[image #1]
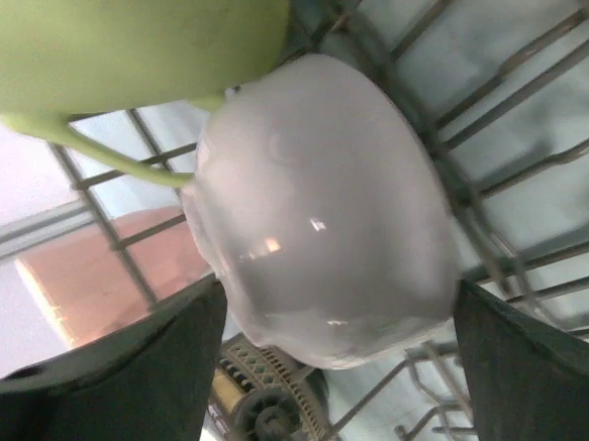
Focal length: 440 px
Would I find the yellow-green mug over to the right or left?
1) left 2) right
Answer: 1
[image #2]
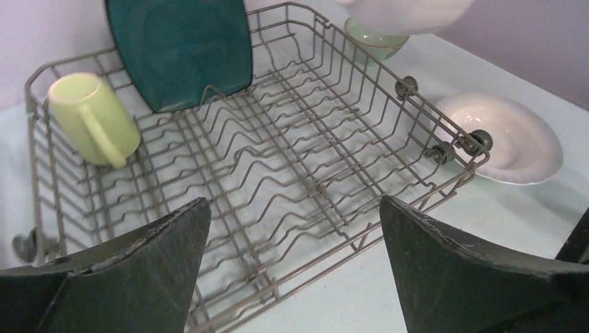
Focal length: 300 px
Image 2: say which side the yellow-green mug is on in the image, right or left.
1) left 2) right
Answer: 1
